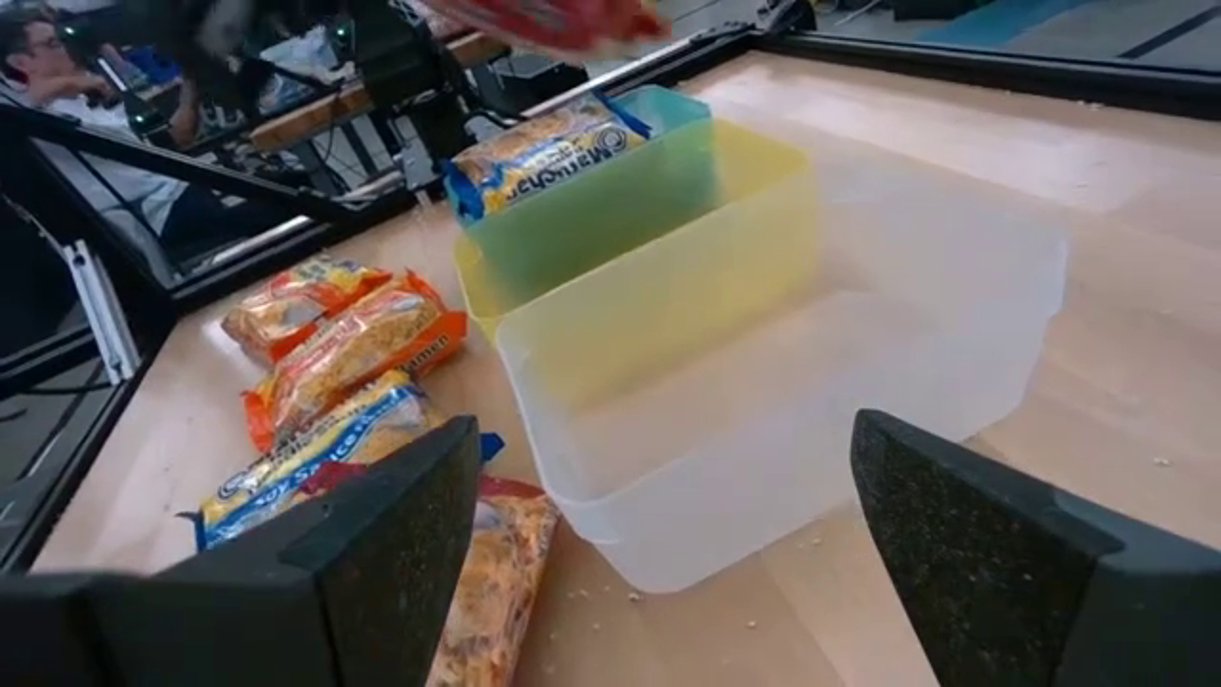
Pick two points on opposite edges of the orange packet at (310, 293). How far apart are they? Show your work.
Physical span ≈ 10.8 cm
Edge pixels: (241, 344), (354, 262)
Apparent span = √((354 - 241)² + (344 - 262)²) = 140 px
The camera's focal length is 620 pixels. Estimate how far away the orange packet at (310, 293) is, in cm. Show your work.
Distance = focal length × physical span / apparent span = 620 × 10.8 / 140 = 47.8 cm
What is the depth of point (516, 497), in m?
0.250
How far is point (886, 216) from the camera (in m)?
0.279
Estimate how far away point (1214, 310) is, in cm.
23.5
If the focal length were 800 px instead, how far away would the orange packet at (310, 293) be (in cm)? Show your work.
Distance = focal length × physical span / apparent span = 800 × 10.8 / 140 = 61.7 cm
